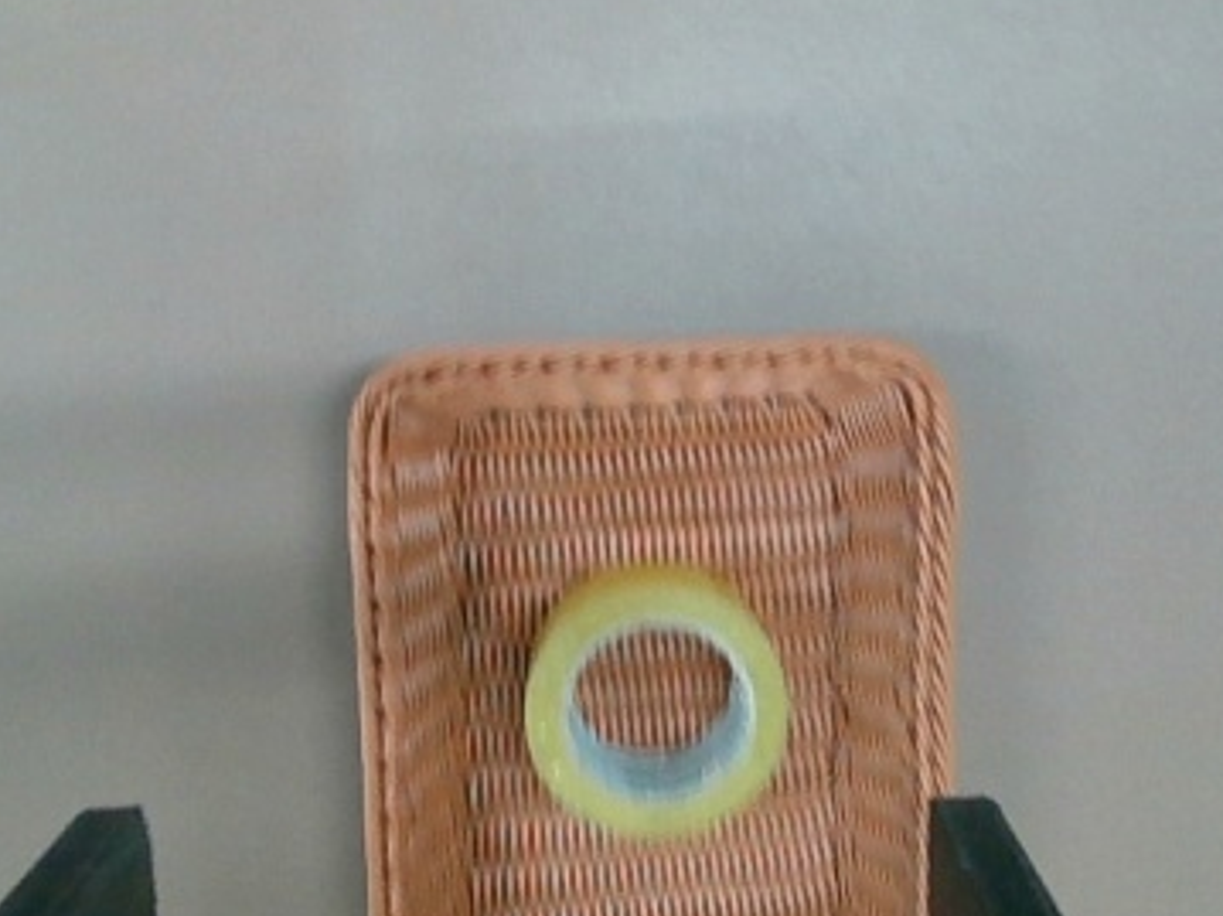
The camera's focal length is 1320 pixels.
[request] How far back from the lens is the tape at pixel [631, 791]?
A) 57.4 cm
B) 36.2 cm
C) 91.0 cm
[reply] A
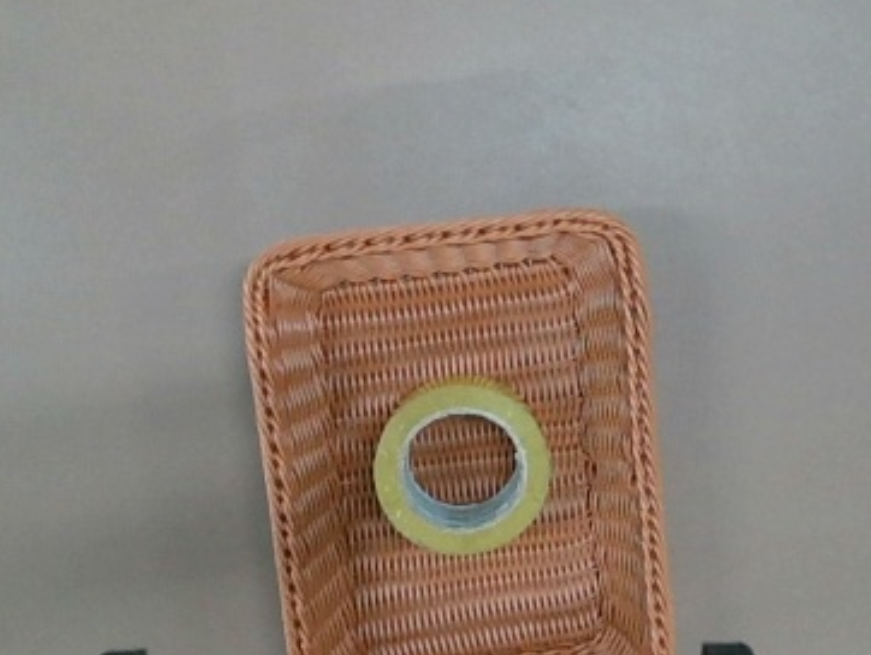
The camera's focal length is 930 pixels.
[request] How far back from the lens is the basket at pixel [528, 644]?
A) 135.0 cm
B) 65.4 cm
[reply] B
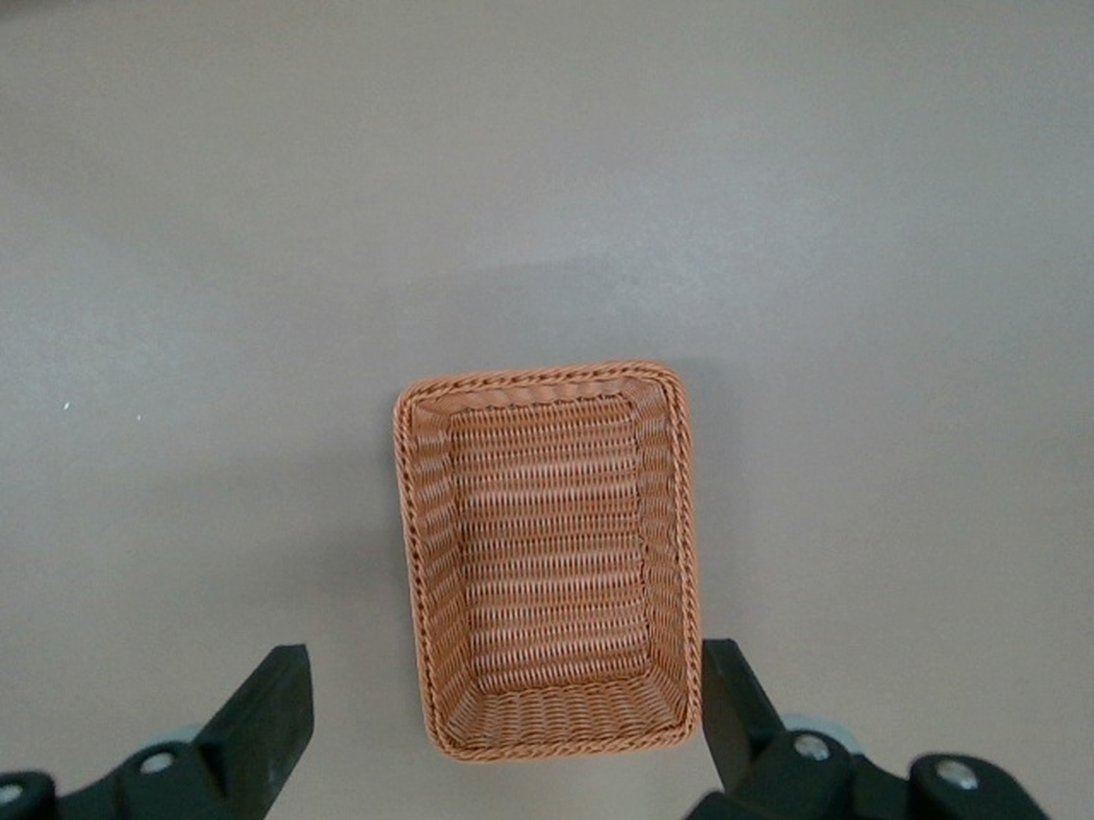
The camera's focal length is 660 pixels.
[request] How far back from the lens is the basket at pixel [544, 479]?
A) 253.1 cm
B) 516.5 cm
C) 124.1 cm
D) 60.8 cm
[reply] D
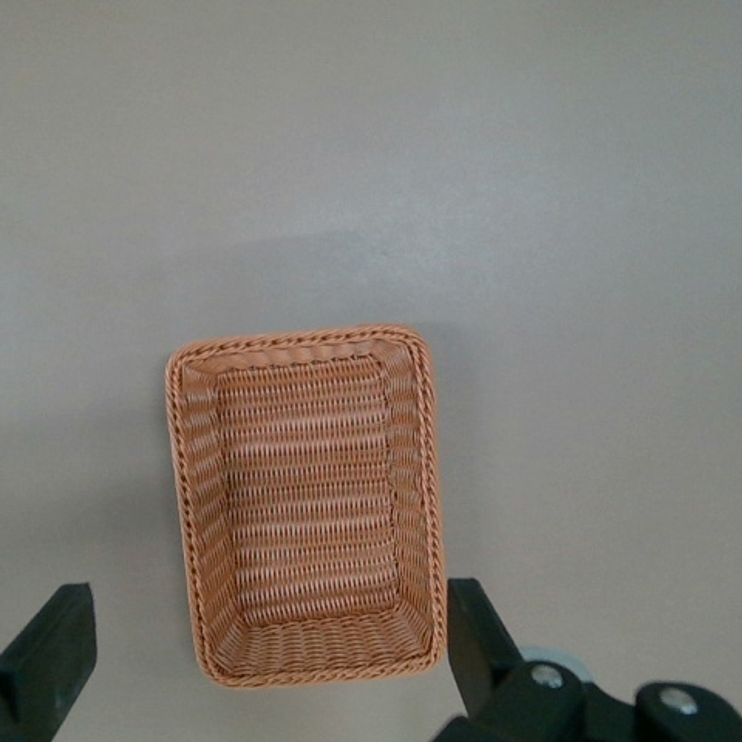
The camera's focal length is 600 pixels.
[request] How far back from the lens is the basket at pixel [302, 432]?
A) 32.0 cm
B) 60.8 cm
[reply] B
